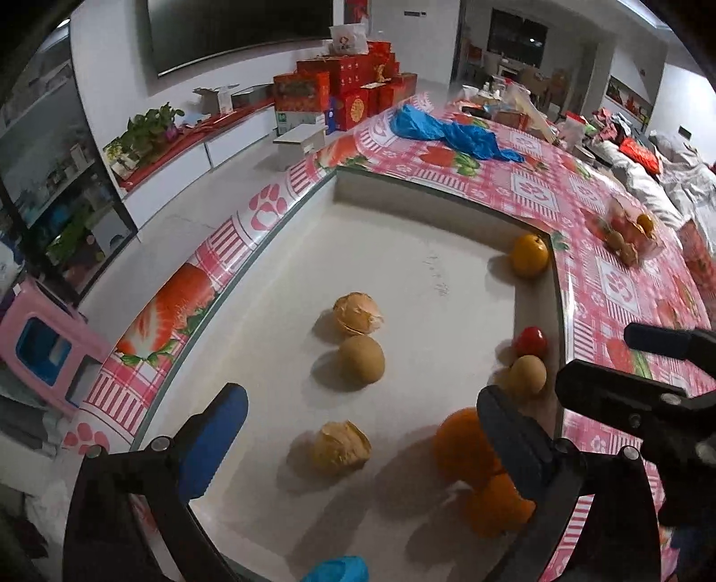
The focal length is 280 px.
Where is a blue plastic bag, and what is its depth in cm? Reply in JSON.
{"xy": [411, 124], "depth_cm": 35.2}
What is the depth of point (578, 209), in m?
0.30
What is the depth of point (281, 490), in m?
0.12
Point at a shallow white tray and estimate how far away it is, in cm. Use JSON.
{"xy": [426, 253], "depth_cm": 21.9}
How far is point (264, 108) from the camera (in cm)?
138.4
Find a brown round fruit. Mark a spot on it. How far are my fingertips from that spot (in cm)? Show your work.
Where the fingertips would meet: at (359, 378), depth ≈ 13.1 cm
Brown round fruit: at (361, 356), depth ≈ 14.2 cm
Ahead = object depth − fingertip depth = 14.2 − 13.1 = 1.1 cm
Right of the fingertips ≈ 0.1 cm
Down from the fingertips ≈ -0.9 cm
Straight-line distance = √(ahead² + right² + down²) = √(1.1² + 0.1² + (-0.9)²) = 1.4 cm
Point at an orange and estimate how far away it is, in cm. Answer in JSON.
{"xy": [530, 253], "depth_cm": 18.9}
